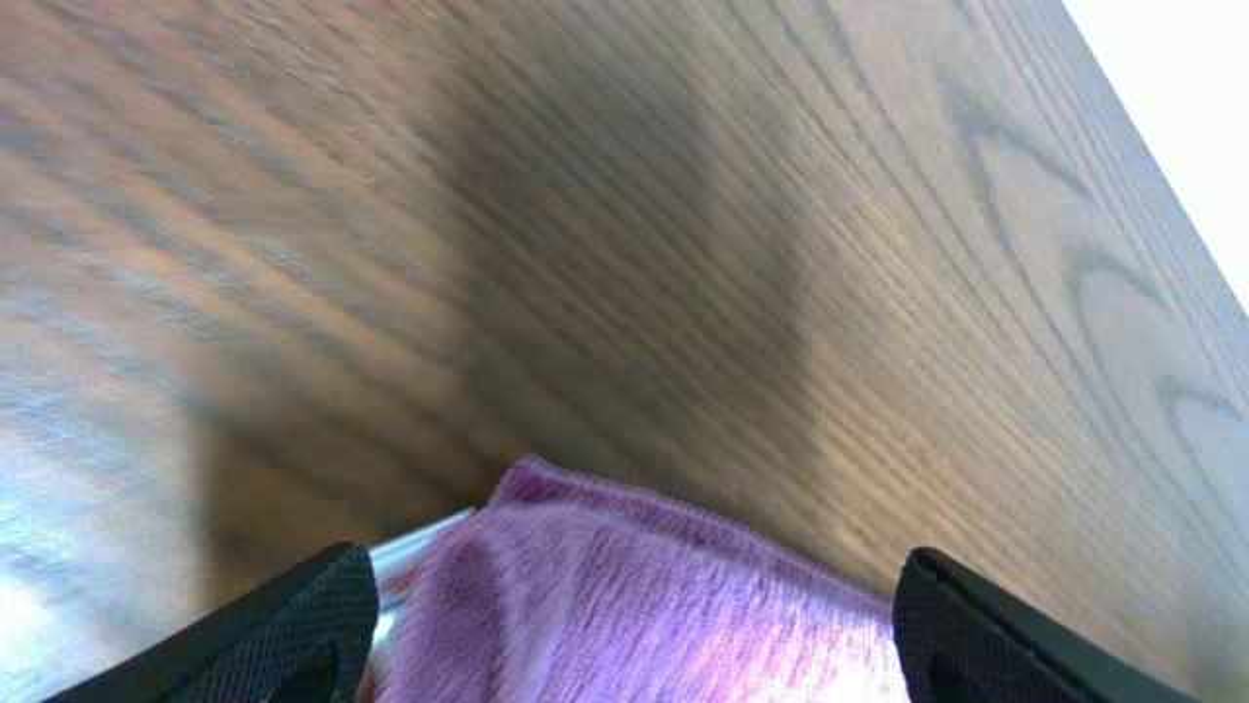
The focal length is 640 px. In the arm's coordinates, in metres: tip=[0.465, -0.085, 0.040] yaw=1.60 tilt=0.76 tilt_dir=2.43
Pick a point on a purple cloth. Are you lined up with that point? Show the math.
Purple cloth: at (600, 594)
Where the gripper would land if it went straight down: (506, 525)
Gap right in the picture ≈ 0.023 m
Gap up in the picture ≈ -0.019 m
Picture right, in the arm's axes = (cos(yaw), sin(yaw)) = (cos(1.60), sin(1.60)) = (-0.029, 1.000)
Picture up, in the arm's axes = (-sin(yaw), cos(yaw)) = (-1.000, -0.029)
Move = gap right × picture right + gap up × picture up = 0.023 × (-0.029, 1.000) + (-0.019) × (-1.000, -0.029) = (0.018, 0.024) m
Target = tip + move = (0.465, -0.085) + (0.018, 0.024) = (0.483, -0.061) m
Distance to move = √(0.018² + 0.024²) = 0.030 m
Lined up (within 0.02 m)? 0.030 ≥ 0.02, so no
